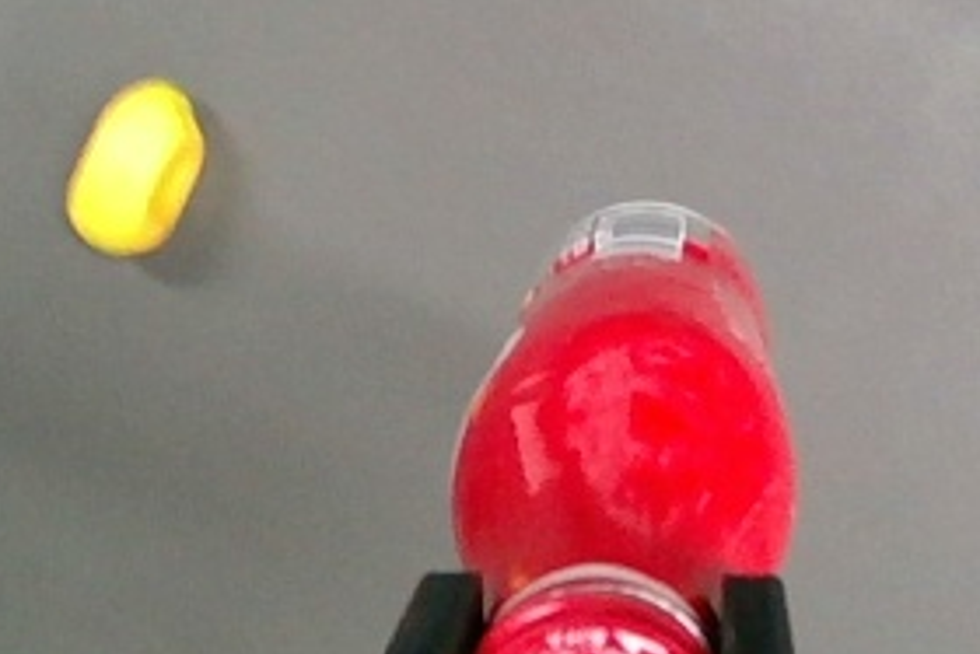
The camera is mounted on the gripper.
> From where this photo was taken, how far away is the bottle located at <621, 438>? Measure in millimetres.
160 millimetres
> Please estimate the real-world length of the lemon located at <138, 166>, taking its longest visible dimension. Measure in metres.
0.082 metres
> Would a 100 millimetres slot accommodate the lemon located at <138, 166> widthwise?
yes
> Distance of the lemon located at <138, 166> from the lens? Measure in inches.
23.7 inches
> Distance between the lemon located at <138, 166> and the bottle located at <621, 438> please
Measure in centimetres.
50.0 centimetres
